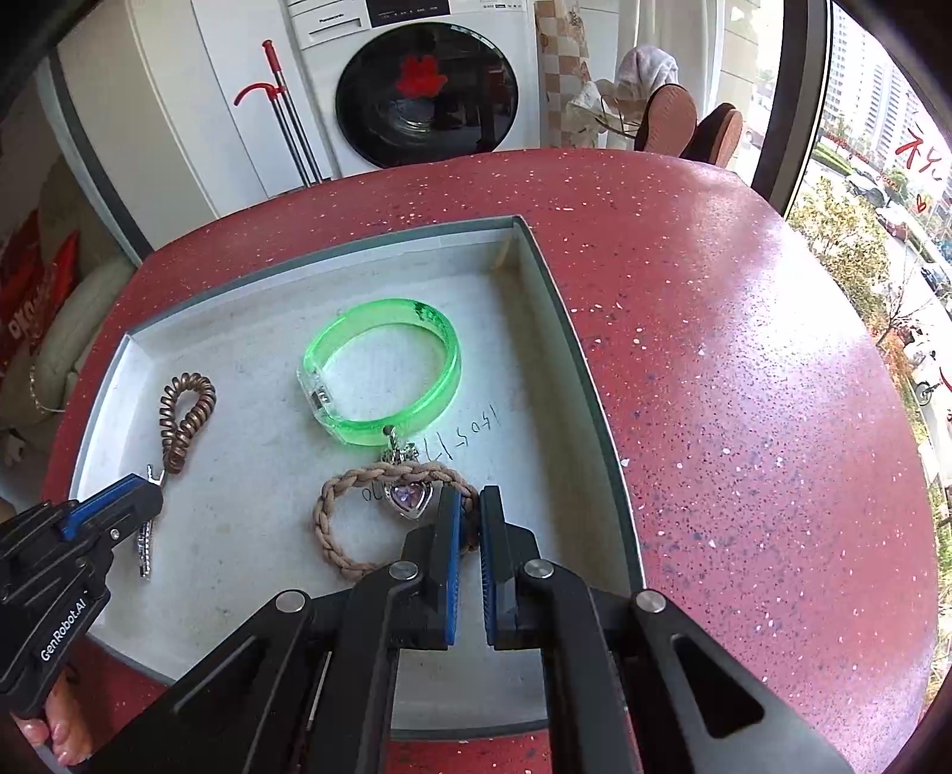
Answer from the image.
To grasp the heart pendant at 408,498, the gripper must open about 0.015 m.
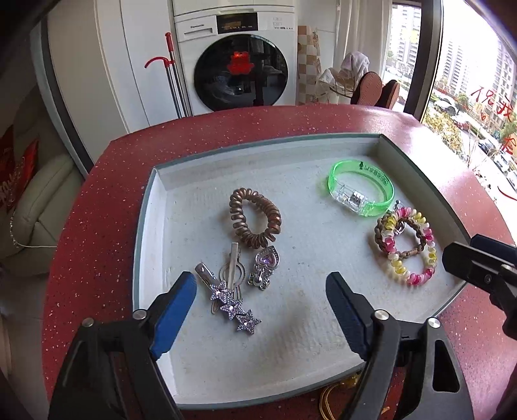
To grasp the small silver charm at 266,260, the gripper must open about 0.014 m.
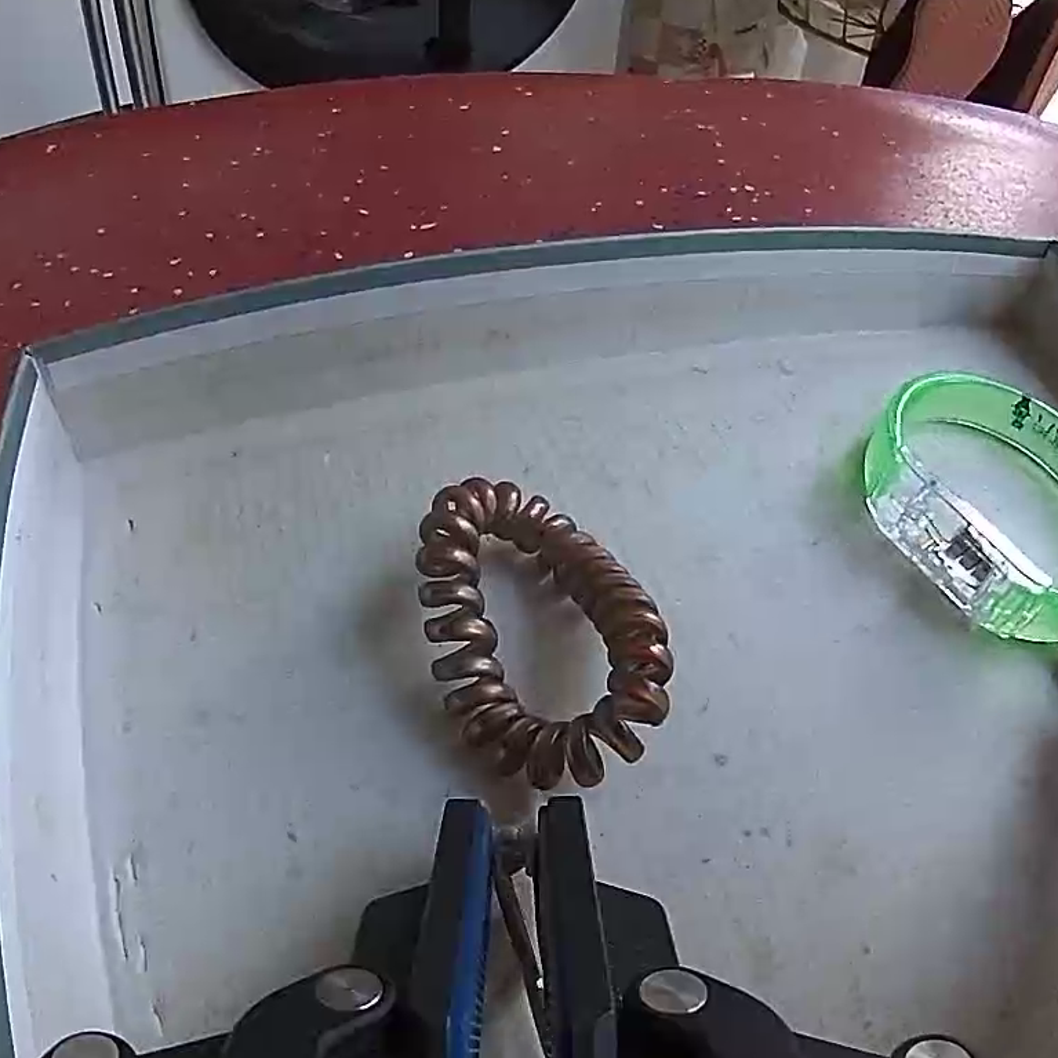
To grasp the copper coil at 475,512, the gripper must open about 0.054 m.
